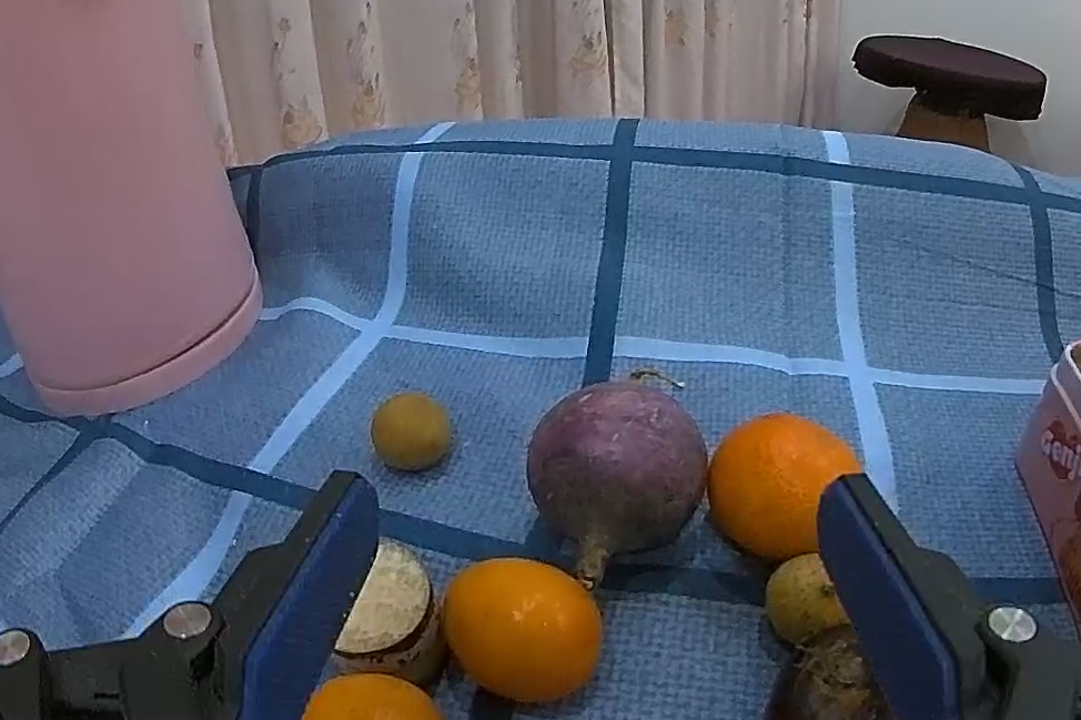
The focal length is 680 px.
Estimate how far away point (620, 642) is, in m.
0.165
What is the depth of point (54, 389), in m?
0.238
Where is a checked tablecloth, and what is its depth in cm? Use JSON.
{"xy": [809, 245], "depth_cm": 29.6}
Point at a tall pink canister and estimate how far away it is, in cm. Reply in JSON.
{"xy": [88, 134], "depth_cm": 20.6}
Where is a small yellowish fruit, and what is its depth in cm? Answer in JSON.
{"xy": [410, 428], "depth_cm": 21.6}
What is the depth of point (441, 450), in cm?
22.2
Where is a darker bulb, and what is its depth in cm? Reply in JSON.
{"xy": [830, 711], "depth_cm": 12.1}
